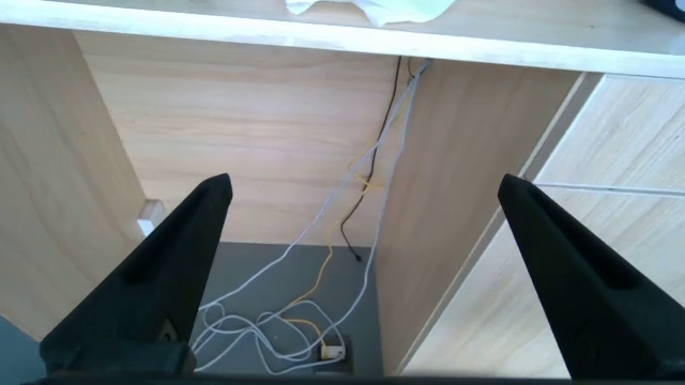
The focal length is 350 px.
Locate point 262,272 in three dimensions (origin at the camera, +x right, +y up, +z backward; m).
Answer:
(-0.265, -0.224, -1.176)

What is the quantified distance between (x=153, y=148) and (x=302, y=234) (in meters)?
0.531

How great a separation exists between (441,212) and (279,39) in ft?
1.475

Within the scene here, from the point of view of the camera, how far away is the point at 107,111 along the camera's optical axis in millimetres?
852

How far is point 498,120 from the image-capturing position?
0.455m

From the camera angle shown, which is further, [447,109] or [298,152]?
[298,152]

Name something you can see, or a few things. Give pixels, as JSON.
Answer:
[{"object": "cables", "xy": [320, 310]}]

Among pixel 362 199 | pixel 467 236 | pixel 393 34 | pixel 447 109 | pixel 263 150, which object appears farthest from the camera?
pixel 362 199

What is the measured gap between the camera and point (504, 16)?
0.303 m

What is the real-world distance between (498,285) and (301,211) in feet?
2.292

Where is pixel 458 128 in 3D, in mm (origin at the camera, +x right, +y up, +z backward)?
(189, 124, -573)

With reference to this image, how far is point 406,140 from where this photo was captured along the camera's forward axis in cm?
86.9

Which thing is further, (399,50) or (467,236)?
(467,236)

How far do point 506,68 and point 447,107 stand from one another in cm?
18.3

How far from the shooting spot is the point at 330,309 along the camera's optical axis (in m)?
1.113

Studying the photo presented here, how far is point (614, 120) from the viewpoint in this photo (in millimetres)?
336

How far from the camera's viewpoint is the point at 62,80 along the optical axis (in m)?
0.711

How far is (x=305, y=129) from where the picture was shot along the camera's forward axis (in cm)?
90.6
